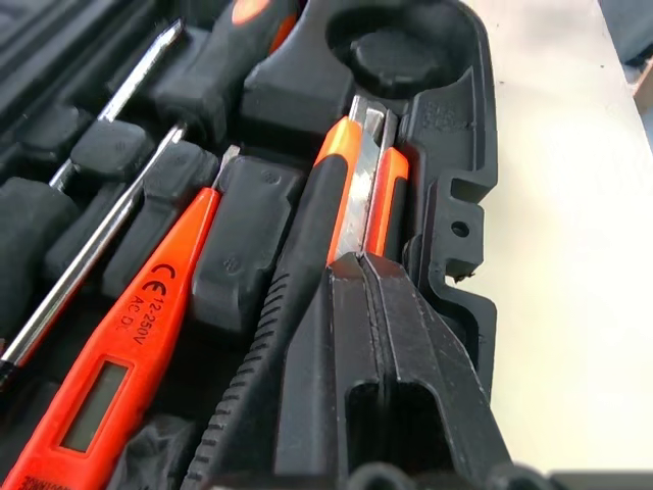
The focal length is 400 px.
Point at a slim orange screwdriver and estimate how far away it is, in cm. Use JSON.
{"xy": [128, 338], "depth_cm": 8.6}
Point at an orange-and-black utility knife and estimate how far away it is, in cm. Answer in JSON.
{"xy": [352, 193], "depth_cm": 11.0}
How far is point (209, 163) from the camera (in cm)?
11.3
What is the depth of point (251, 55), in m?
0.137
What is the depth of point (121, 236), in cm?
10.3
